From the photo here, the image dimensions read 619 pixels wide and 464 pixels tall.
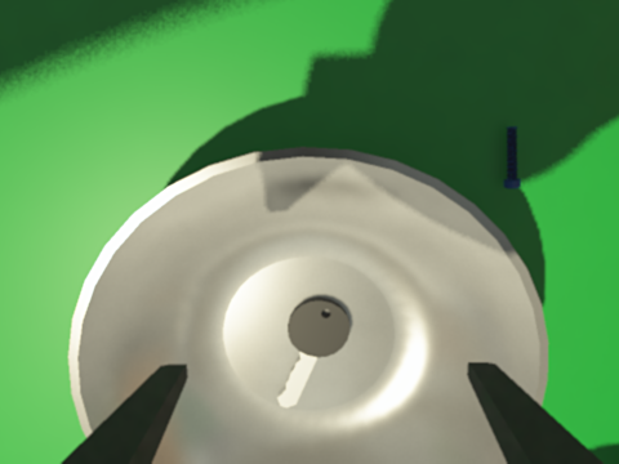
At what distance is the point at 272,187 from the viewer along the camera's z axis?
0.568 feet

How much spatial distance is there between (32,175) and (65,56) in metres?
0.048

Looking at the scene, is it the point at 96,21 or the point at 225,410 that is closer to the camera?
the point at 96,21

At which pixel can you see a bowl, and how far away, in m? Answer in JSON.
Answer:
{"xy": [280, 253], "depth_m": 0.199}

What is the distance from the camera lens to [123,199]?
197mm

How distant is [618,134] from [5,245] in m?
0.246

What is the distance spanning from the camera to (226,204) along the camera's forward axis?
0.175 meters

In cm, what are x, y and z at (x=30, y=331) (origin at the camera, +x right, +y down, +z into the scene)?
(-11.9, 4.3, 21.3)

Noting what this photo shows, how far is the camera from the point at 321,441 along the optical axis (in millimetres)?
221

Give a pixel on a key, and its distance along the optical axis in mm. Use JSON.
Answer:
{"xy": [312, 340], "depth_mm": 207}

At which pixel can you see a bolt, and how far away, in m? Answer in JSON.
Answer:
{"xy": [512, 159], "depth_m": 0.189}

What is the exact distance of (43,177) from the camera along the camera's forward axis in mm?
194

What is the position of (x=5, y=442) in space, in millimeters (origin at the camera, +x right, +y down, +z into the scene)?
(-139, 97, 229)

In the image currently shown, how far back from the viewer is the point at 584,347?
0.217 metres

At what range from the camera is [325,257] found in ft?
0.657

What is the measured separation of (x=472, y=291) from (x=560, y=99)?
80 mm

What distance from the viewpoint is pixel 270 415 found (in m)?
0.221

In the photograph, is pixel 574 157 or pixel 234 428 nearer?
pixel 574 157
